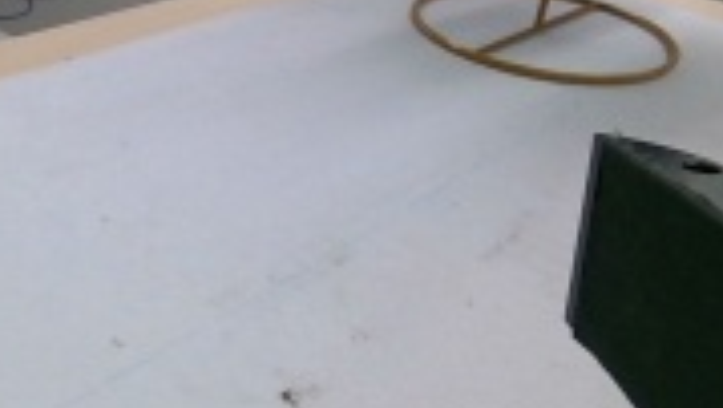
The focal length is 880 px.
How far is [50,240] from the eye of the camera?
32.0 centimetres

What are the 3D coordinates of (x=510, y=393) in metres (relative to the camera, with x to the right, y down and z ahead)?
(0.044, 0.059, 0.297)

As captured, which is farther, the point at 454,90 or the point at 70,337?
the point at 454,90

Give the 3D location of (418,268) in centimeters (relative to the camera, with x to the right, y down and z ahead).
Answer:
(1.9, 2.4, 34.6)

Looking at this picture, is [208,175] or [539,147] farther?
[539,147]

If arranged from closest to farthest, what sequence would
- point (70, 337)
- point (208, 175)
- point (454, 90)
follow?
point (70, 337) → point (208, 175) → point (454, 90)

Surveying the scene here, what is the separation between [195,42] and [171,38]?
0.63 inches

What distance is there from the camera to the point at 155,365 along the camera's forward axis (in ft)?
0.904

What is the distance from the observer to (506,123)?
1.524ft

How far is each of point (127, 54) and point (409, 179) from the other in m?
0.179

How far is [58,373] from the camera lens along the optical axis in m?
0.265

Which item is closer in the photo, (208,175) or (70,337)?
(70,337)

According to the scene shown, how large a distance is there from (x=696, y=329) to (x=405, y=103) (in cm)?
38.2

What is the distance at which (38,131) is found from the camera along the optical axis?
1.264 ft

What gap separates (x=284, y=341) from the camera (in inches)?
11.69

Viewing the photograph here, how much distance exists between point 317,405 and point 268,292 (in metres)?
0.055

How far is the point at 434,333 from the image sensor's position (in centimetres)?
31.5

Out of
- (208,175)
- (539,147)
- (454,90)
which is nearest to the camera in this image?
(208,175)

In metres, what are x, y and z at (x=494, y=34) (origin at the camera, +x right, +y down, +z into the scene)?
(0.080, -0.107, 0.572)

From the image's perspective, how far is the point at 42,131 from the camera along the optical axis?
1.265 feet

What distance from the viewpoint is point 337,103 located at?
1.503 ft

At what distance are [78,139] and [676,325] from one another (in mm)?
334

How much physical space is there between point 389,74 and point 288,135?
100 mm
